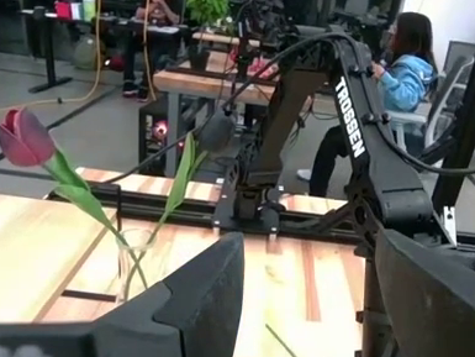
Pulling the green leaf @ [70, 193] to centre it in the picture: is the leading edge its left or right side?
=> right
Is less or more of the green leaf found on the photo's left half than on its right half?
=> more
